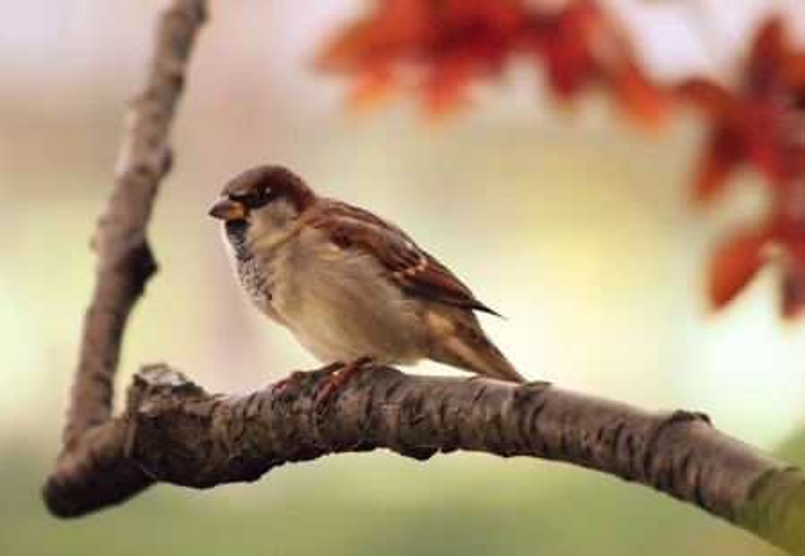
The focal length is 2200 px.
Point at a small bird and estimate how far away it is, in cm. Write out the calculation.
Location: (349, 279)
Endpoints: (220, 201), (525, 379)
Size in pixels = √((525 − 220)² + (379 − 201)²) = 353 px
Physical size ≈ 13.5 cm
Distance = focal length × physical size ÷ size in pixels = 2200 × 13.5 ÷ 353 = 84.1 cm
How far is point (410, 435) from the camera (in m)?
0.662
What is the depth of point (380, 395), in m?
0.681
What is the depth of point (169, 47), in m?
0.825
